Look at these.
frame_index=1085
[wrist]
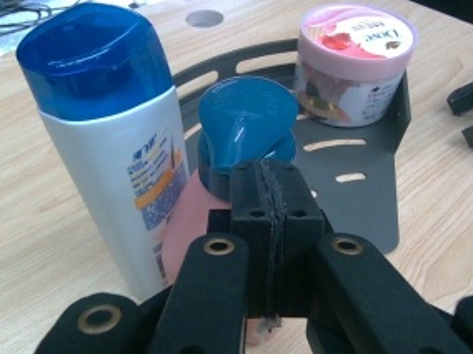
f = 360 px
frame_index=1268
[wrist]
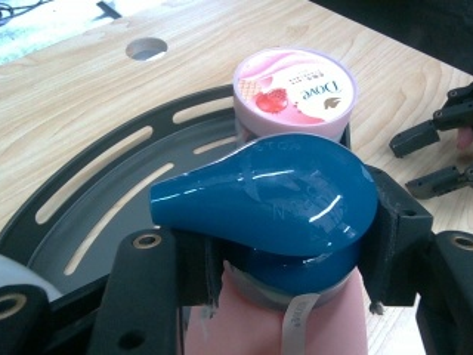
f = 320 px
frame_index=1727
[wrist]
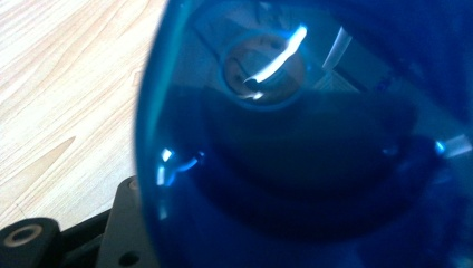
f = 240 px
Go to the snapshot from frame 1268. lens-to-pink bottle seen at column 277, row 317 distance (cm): 8.2
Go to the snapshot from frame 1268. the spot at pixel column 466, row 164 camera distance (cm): 28.9
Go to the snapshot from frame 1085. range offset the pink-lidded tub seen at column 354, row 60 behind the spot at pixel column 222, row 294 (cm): 21.7
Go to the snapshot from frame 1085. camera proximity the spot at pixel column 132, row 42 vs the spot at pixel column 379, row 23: spot at pixel column 132, row 42
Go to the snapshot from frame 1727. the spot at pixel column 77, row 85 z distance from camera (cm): 21.1
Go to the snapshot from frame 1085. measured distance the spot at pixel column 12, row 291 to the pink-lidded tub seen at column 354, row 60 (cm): 28.9
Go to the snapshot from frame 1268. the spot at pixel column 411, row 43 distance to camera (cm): 115.2
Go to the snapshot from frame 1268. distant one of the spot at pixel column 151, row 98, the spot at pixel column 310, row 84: spot at pixel column 151, row 98
